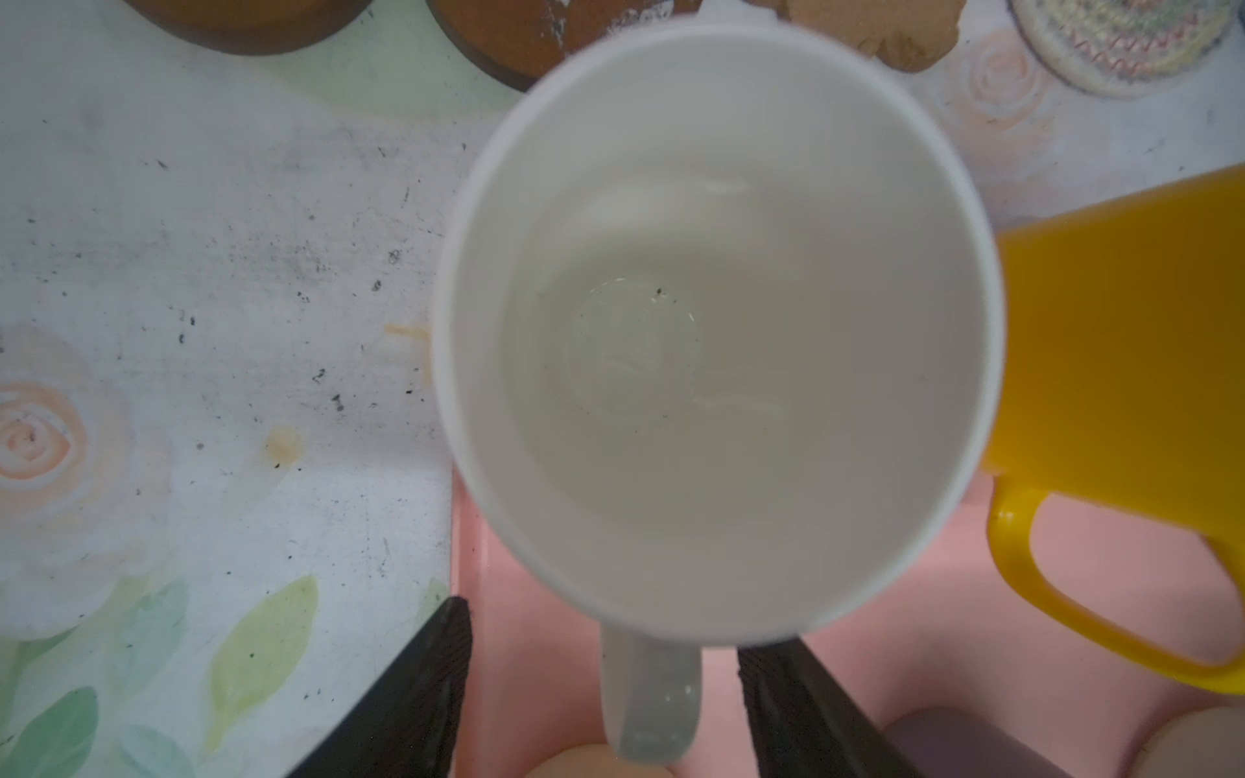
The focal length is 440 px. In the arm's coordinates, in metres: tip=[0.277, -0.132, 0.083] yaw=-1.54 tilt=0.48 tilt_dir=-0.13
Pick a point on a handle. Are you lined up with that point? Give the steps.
Handle: at (650, 701)
Going straight down, the gripper lands at: (603, 627)
Error right in the image ≈ 0.006 m
Error up in the image ≈ 0.001 m
Image right, in the arm's axes = (cos(yaw), sin(yaw)) = (cos(-1.54), sin(-1.54)) = (0.031, -1.000)
Image up, in the arm's axes = (-sin(yaw), cos(yaw)) = (1.000, 0.031)
Move = error right × image right + error up × image up = 0.006 × (0.031, -1.000) + 0.001 × (1.000, 0.031) = (0.001, -0.006) m
New position = tip + move = (0.277, -0.132) + (0.001, -0.006) = (0.278, -0.138) m
Distance to move = √(0.001² + (-0.006)²) = 0.006 m
Lined up (within 0.02 m)? 0.006 < 0.02, so yes
